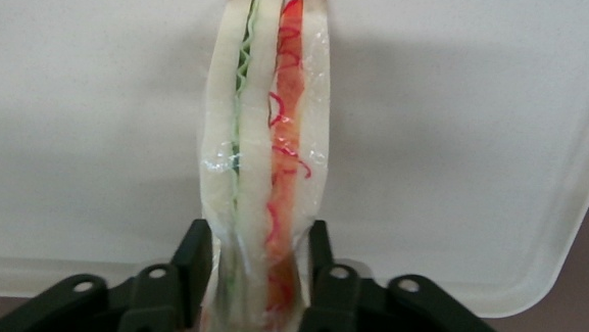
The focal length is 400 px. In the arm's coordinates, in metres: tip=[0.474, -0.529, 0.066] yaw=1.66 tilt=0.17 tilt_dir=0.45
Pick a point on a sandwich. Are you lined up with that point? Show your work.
Sandwich: at (268, 147)
Spot straight below the gripper: (261, 239)
Gap right in the image ~ 0.004 m
Gap up in the image ~ 0.043 m
Image right, in the arm's axes = (cos(yaw), sin(yaw)) = (cos(1.66), sin(1.66)) = (-0.089, 0.996)
Image up, in the arm's axes = (-sin(yaw), cos(yaw)) = (-0.996, -0.089)
Move = gap right * image right + gap up * image up = 0.004 * (-0.089, 0.996) + 0.043 * (-0.996, -0.089) = (-0.043, 0.000) m
Goal = tip + move = (0.474, -0.529) + (-0.043, 0.000) = (0.431, -0.529) m
Length of the move = sqrt((-0.043)**2 + 0.000**2) = 0.043 m
Lined up (within 0.02 m)? 0.043 >= 0.02, so no
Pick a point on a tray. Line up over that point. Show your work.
Tray: at (84, 66)
Spot straight below the gripper: (261, 239)
Gap right in the image ~ -0.086 m
Gap up in the image ~ 0.063 m
Image right, in the arm's axes = (cos(yaw), sin(yaw)) = (cos(1.66), sin(1.66)) = (-0.089, 0.996)
Image up, in the arm's axes = (-sin(yaw), cos(yaw)) = (-0.996, -0.089)
Move = gap right * image right + gap up * image up = -0.086 * (-0.089, 0.996) + 0.063 * (-0.996, -0.089) = (-0.055, -0.091) m
Goal = tip + move = (0.474, -0.529) + (-0.055, -0.091) = (0.419, -0.620) m
Length of the move = sqrt((-0.055)**2 + (-0.091)**2) = 0.106 m
Lined up before moving (within 0.02 m)? 0.106 >= 0.02, so no
